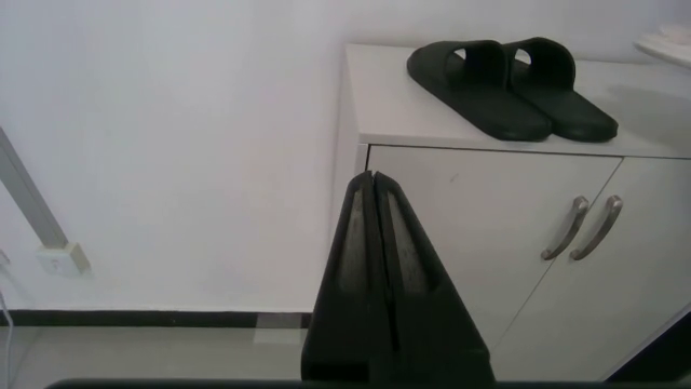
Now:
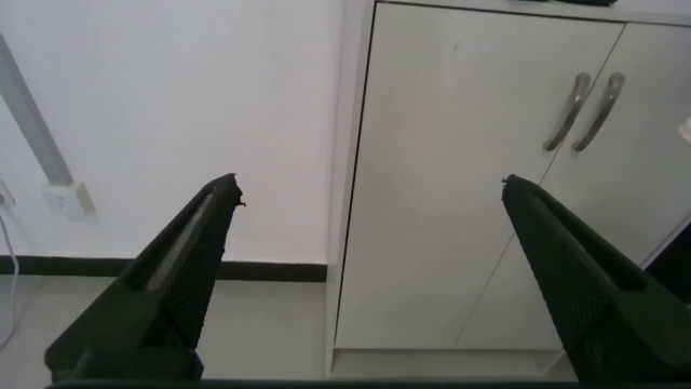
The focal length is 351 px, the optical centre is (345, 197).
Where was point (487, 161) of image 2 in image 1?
[483, 269]
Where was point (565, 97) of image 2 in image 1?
[562, 216]
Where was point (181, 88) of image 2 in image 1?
[175, 159]
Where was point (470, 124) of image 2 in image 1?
[465, 242]
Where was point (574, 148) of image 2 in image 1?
[573, 257]
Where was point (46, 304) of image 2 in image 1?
[42, 358]
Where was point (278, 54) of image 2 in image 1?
[272, 129]
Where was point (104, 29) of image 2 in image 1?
[96, 108]
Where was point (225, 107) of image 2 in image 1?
[219, 176]
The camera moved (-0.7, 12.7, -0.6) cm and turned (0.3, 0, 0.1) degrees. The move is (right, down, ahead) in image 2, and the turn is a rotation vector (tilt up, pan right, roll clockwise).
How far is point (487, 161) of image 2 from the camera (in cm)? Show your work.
In image 1: (483, 269)
Lens distortion: small
Corrected for the turn = (483, 269) rotated by (-0.3, 0, -0.1) degrees = (483, 271)
Disparity in y = 271 - 161 = 110 px
Pixels from centre = 271 - 197 = 74 px
Depth = (focal length · move down - pixels from centre · move ahead) / disparity = (351 · 12.7 - 74 · (-0.6)) / 110 = (4457.7 - (-44.4)) / 110 = 4502.1 / 110 = 40.9 cm
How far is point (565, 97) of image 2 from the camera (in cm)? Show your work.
In image 1: (562, 216)
Lens distortion: small
Corrected for the turn = (562, 216) rotated by (-0.3, 0, -0.1) degrees = (562, 217)
Disparity in y = 217 - 97 = 120 px
Pixels from centre = 217 - 197 = 20 px
Depth = (focal length · move down - pixels from centre · move ahead) / disparity = (351 · 12.7 - 20 · (-0.6)) / 120 = (4457.7 - (-12)) / 120 = 4469.7 / 120 = 37.2 cm
